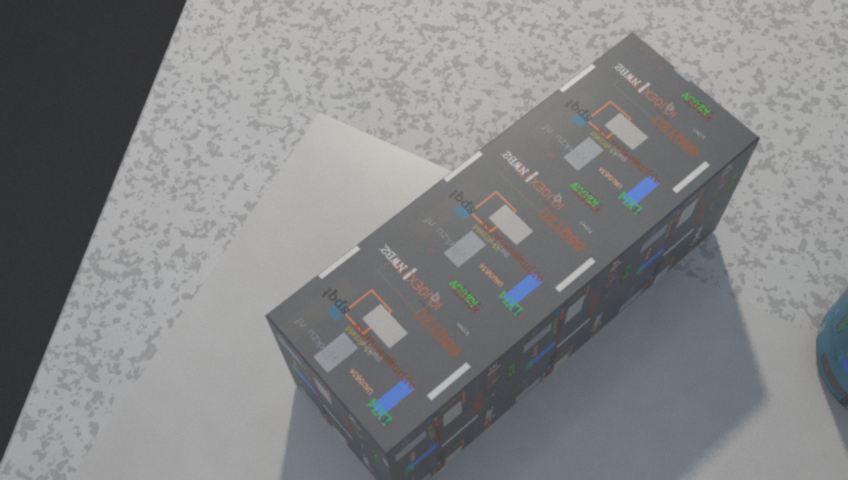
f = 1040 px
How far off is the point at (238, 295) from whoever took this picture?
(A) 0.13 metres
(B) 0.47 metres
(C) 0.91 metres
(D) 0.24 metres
B
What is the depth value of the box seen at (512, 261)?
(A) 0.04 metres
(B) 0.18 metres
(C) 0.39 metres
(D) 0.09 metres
C
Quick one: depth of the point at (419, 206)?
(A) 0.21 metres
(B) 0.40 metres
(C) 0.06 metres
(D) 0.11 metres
B
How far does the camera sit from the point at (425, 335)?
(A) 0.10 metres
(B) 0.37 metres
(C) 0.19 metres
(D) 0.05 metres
B
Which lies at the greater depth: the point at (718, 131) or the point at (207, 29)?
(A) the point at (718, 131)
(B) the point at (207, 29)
B
